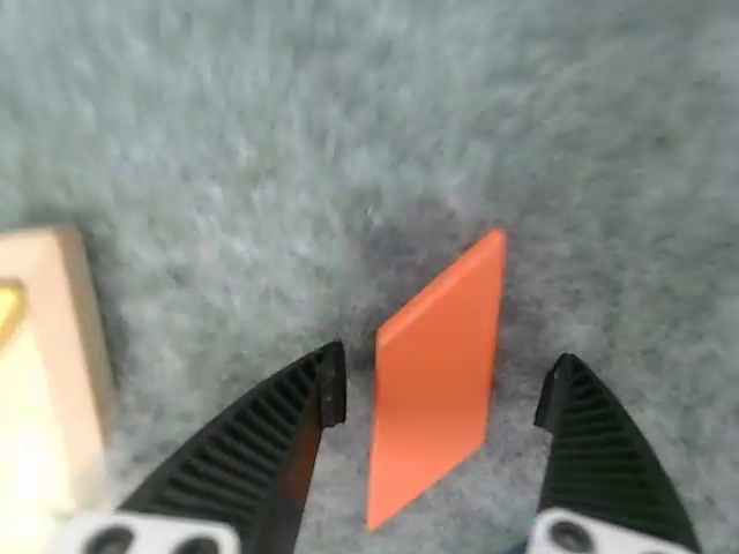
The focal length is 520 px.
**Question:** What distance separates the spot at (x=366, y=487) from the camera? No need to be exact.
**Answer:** It's about 5in away.

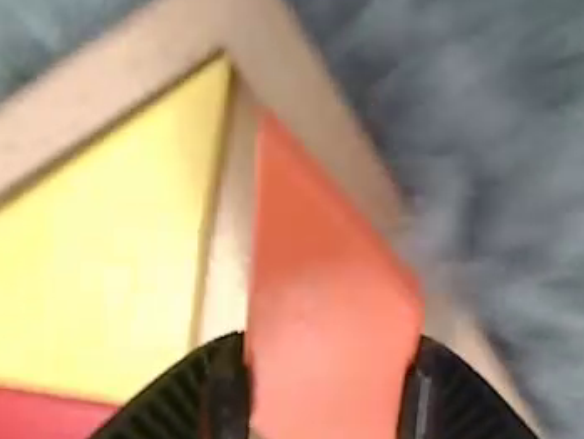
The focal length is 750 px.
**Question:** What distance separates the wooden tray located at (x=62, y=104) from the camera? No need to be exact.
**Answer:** It's about 5in away.

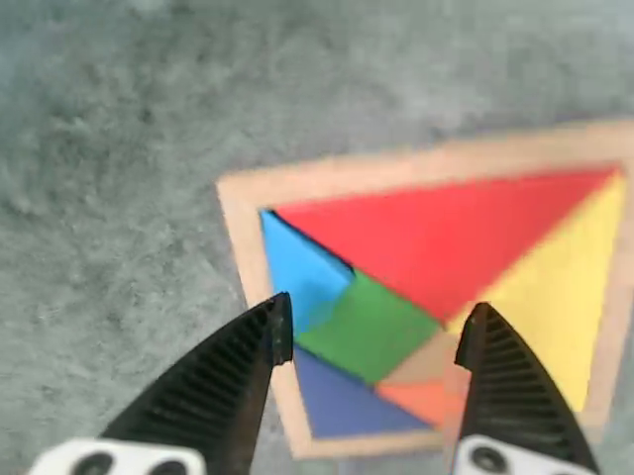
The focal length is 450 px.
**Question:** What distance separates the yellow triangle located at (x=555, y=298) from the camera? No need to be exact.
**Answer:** It's about 6in away.

